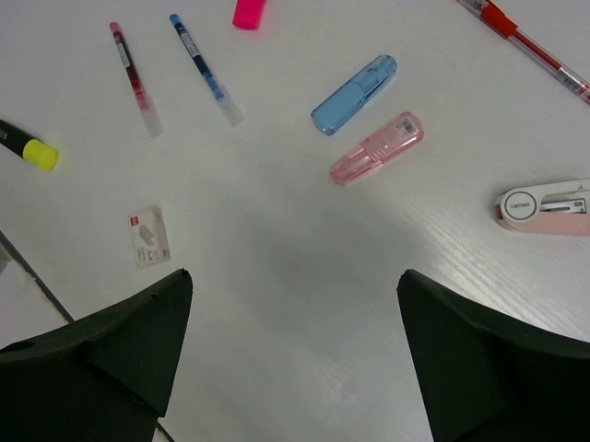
**In this wrist-cam shot, is the blue pen @ 224,100 on the left or the right side of the fingers? Reply in plain English.**
To line up with the blue pen @ 224,100, the gripper must shift left.

**How far left/right must the TCP travel to sit in line with the pink highlighter @ 402,133? Reply in plain English.**
The lateral offset of the pink highlighter @ 402,133 from the gripper fingertips is 0.088m right.

**How far apart are the fingertips and the red pen @ 148,112? Reply in plain English.**
The gap from the gripper tips to the red pen @ 148,112 is around 0.315m.

**How far in front of the end effector tip, along its axis, is the blue pen @ 224,100? Reply in plain English.**
The forward offset of the blue pen @ 224,100 from the gripper's fingertips along the gripper's axis is 0.247m.

